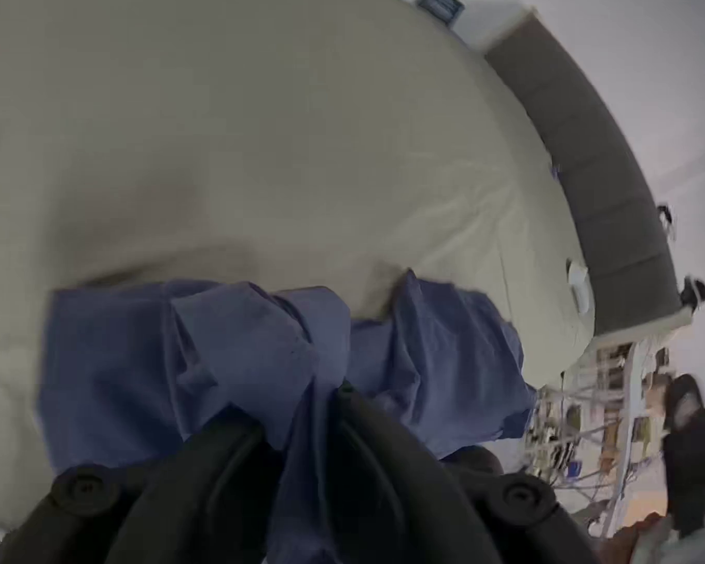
What is the direct line distance between the surface at 157,285 and the surface at 443,94?
Answer:
Approximately 57 cm.
From this vantage point, how far off is the surface at 390,11?
Answer:
Approximately 54 cm.
Find the real distance, not the image one, between the surface at 207,173 and the surface at 420,138.
Answer:
Approximately 30 cm.
What's the distance between the surface at 370,293 and the surface at 390,11?
Answer:
Approximately 77 cm.
